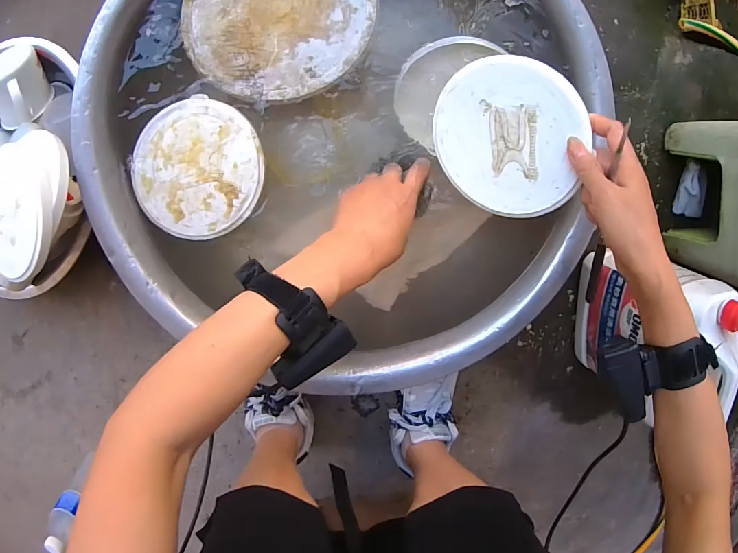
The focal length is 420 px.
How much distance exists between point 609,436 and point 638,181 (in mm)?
594

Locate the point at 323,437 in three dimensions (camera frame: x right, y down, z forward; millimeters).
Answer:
(-70, 249, 617)

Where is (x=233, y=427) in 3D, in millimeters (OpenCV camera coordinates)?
(-214, 241, 617)

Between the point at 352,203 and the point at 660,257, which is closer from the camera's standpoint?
the point at 660,257

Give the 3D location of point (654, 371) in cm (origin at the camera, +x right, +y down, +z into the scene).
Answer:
(22.6, 7.4, 27.2)

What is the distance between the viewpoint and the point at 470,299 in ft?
1.64

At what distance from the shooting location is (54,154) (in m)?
0.32

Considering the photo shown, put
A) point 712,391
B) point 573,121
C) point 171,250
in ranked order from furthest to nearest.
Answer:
point 171,250 → point 573,121 → point 712,391

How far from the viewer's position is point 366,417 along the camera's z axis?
0.62 metres

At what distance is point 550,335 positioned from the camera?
1.986ft

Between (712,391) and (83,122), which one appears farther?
(83,122)

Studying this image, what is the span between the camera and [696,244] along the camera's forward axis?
0.48 m

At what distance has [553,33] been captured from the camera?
0.37m

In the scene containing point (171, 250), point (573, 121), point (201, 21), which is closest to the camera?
point (573, 121)

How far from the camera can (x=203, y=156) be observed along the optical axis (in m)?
0.39

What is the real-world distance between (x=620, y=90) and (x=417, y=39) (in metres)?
0.34

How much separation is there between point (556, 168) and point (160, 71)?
388 millimetres

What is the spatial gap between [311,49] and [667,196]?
583 mm

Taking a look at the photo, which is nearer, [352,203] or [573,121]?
[573,121]

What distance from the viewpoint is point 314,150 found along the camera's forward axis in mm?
400

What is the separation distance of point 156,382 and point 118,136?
0.930ft

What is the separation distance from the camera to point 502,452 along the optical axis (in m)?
0.66

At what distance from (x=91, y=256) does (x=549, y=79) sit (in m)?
0.59
